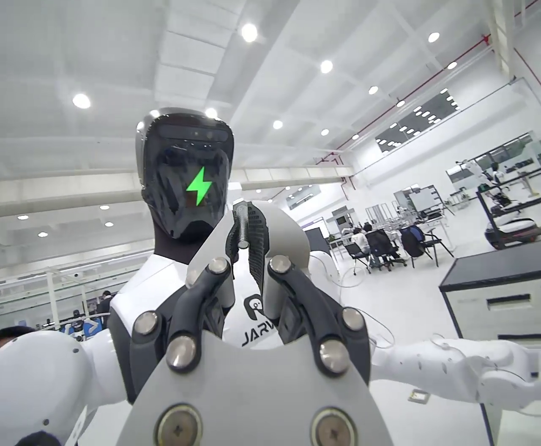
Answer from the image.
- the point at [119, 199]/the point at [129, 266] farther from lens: the point at [129, 266]
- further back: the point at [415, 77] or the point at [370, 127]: the point at [370, 127]
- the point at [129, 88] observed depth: 9.5 ft
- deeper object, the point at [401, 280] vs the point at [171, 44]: the point at [401, 280]
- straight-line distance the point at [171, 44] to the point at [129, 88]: 3.0 ft
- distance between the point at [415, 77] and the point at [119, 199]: 24.1 ft
